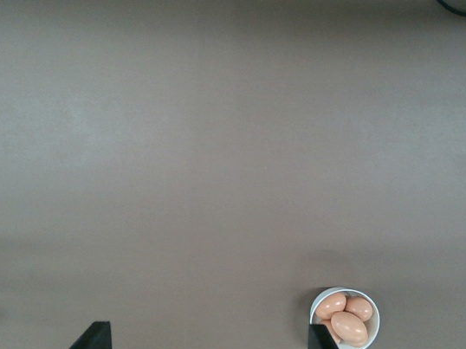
**Question:** is the top egg near (333, 303) left of the jaws
**Answer:** no

**Question:** Measured only along the gripper's pointing direction, how far away from the fingertips is the top egg near (333, 303)? Reply in plain English.
**Answer:** It's 383 millimetres.

